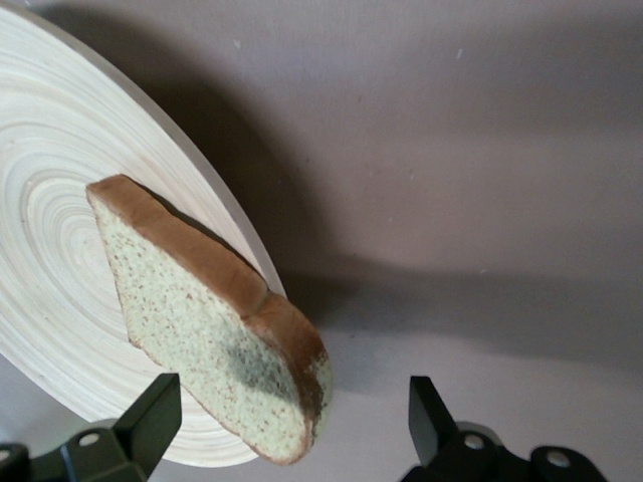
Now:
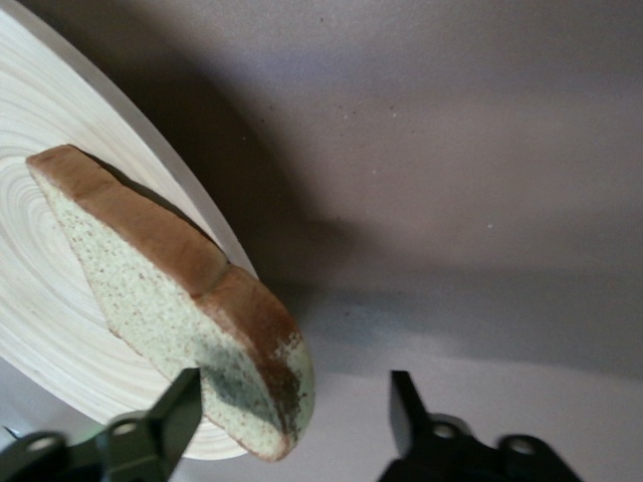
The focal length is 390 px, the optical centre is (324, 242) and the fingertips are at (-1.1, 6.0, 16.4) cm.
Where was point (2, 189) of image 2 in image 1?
[41, 204]
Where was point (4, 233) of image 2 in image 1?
[32, 243]
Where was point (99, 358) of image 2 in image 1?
[108, 366]
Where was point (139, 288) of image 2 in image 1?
[181, 306]
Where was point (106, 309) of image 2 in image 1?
[132, 321]
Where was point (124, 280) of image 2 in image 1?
[165, 297]
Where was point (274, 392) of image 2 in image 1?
[304, 401]
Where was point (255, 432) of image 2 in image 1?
[274, 437]
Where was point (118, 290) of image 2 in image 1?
[154, 305]
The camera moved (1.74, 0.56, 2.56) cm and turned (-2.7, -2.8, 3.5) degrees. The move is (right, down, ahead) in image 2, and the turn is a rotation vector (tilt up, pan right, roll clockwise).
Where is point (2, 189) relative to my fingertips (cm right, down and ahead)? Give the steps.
Match in image 1: (41, 204)
Lens distortion: small
With the camera's turn undone = (41, 204) rotated by (2.7, 2.8, -3.5) degrees = (66, 203)
Shift in x = 66 - 2 = 64 px
Pixels from centre = 66 - 324 = -258 px
Depth = (focal length * move right - pixels from centre * move ahead) / shift = (390 * 1.74 - (-258) * 2.56) / 64 = (678.6 - (-660.48)) / 64 = 1339.08 / 64 = 20.9 cm
Right of the camera ~ -17.4 cm
Down from the camera ~ -2.9 cm
From the fingertips = (right, down, depth) - fingertips = (-17.4, -2.9, 20.9) - (-1.1, 6.0, 16.4) = (-16.3, -8.9, 4.5) cm
If I closed now, would that point be between the fingertips? no
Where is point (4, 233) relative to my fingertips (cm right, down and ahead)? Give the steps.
Match in image 1: (32, 243)
Lens distortion: small
With the camera's turn undone = (32, 243) rotated by (2.7, 2.8, -3.5) degrees = (61, 242)
Shift in x = 61 - 4 = 57 px
Pixels from centre = 61 - 324 = -263 px
Depth = (focal length * move right - pixels from centre * move ahead) / shift = (390 * 1.74 - (-263) * 2.56) / 57 = (678.6 - (-673.28)) / 57 = 1351.88 / 57 = 23.7 cm
Right of the camera ~ -19.7 cm
Down from the camera ~ -0.6 cm
From the fingertips = (right, down, depth) - fingertips = (-19.7, -0.6, 23.7) - (-1.1, 6.0, 16.4) = (-18.6, -6.6, 7.3) cm
If I closed now, would that point be between the fingertips? no
